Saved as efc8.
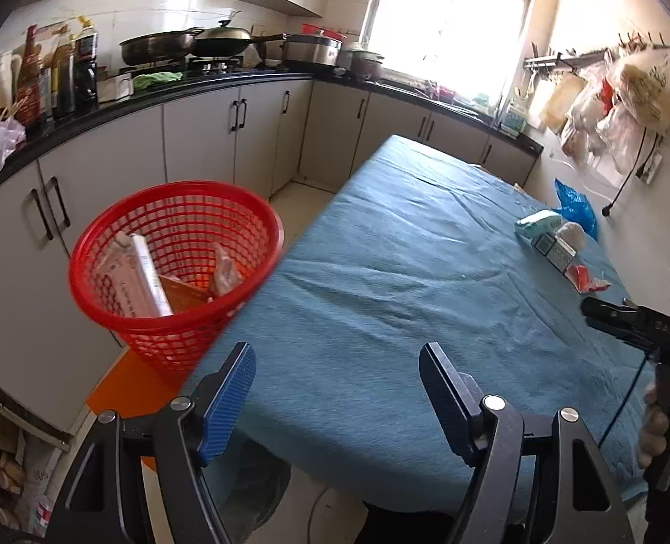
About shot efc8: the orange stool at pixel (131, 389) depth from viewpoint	10.2 in
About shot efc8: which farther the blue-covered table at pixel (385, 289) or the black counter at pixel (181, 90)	the black counter
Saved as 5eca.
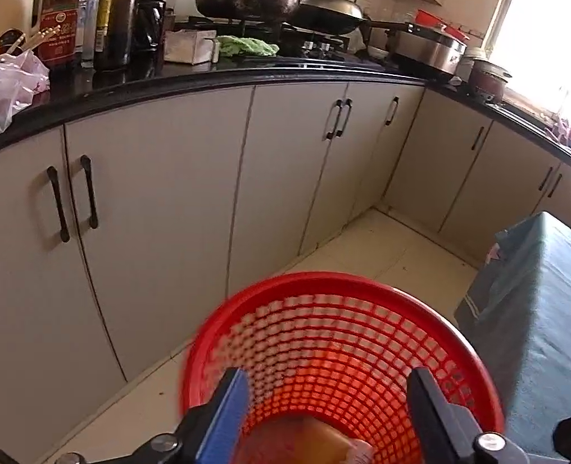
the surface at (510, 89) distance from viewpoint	66.2 in
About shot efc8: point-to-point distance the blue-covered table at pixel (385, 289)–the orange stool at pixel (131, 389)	12.9 in
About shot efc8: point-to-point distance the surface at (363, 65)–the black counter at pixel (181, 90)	57.0 in
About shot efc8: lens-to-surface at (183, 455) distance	2.0 in
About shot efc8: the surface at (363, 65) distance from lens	60.2 in
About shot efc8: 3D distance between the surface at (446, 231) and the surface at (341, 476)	11.4 in
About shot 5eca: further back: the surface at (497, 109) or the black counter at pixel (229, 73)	the surface at (497, 109)
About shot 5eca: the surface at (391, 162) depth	64.9 in
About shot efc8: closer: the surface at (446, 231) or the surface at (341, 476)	the surface at (341, 476)
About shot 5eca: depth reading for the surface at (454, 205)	62.8 in
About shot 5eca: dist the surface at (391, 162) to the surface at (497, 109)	23.8 in
